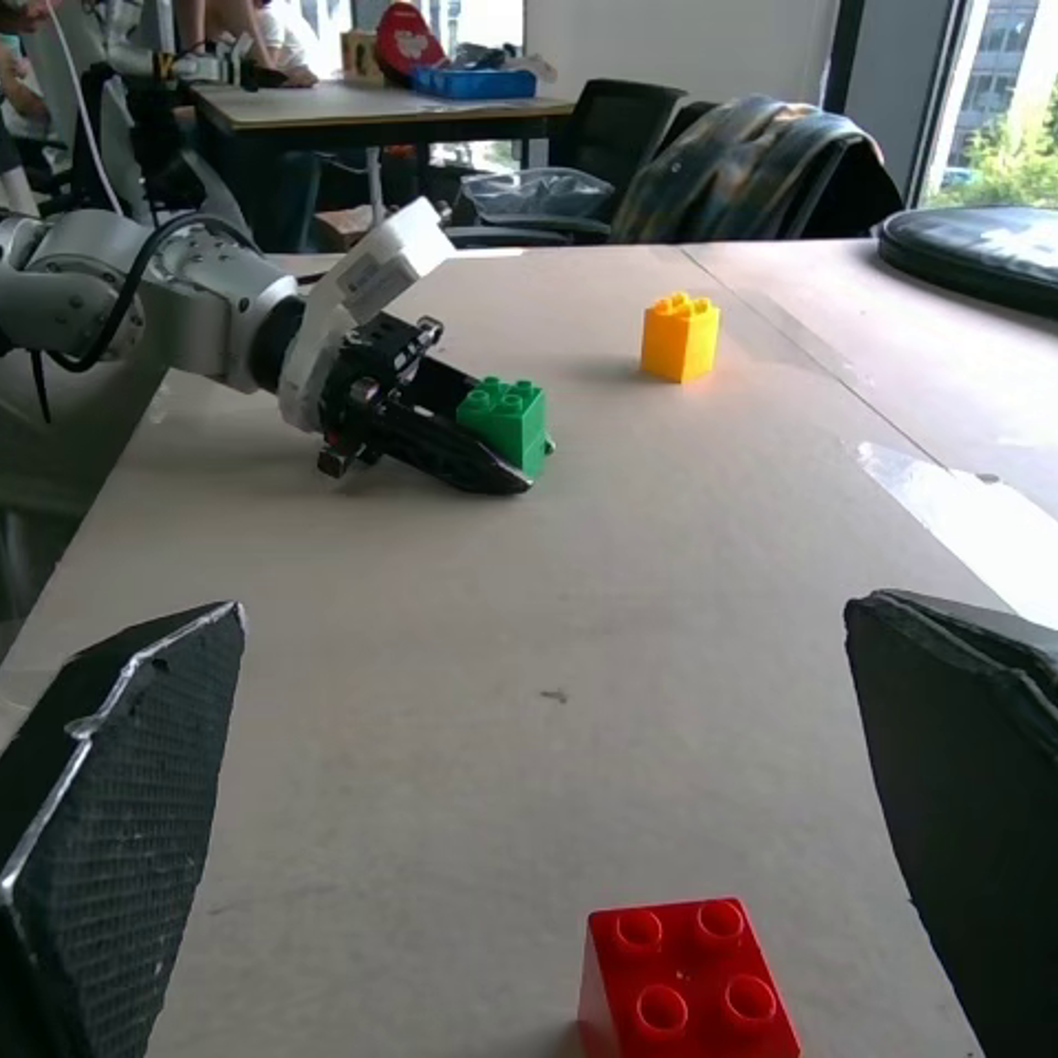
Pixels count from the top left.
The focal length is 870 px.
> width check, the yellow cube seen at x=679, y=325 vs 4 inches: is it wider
Nope.
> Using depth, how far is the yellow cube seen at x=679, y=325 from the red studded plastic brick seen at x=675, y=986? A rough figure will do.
15 inches.
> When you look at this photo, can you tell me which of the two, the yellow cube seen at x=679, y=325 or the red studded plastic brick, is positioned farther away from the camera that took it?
The yellow cube.
